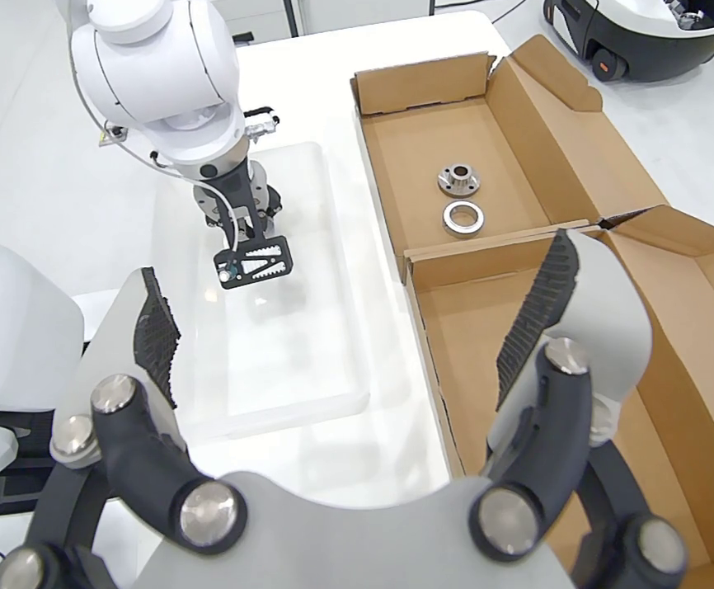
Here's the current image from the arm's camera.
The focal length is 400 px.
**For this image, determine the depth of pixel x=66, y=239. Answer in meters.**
It's roughly 1.377 m from the lens.

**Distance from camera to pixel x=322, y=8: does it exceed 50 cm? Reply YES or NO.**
YES.

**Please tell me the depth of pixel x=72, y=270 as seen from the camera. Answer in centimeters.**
About 132.6 cm.

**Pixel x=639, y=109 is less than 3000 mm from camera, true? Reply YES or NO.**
YES.

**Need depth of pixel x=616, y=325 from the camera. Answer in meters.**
Close to 0.077 m.

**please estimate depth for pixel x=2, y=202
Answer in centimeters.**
Depth: 146.8 cm.

